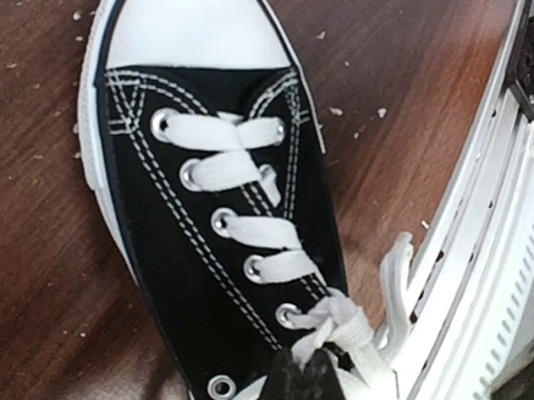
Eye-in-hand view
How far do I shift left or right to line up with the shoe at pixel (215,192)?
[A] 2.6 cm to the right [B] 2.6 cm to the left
B
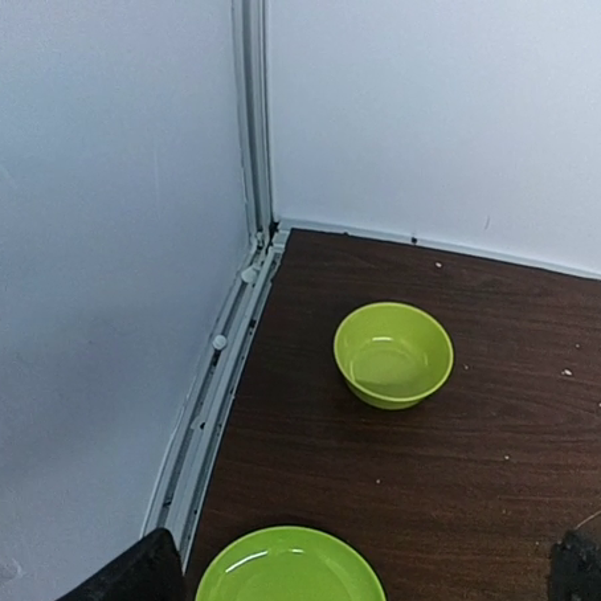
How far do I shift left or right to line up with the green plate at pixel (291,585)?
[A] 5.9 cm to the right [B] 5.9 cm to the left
B
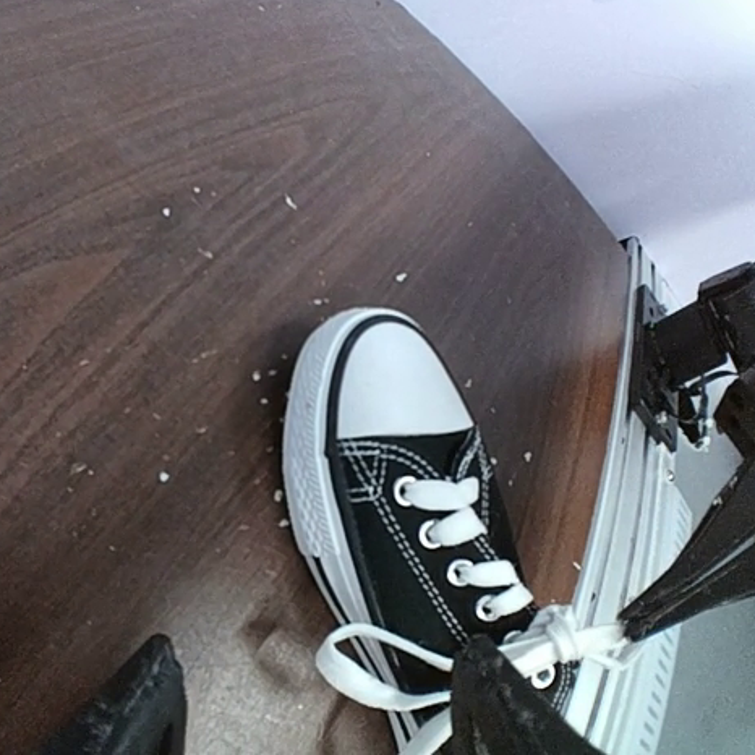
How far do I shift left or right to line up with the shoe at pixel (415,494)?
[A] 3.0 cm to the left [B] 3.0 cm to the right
B
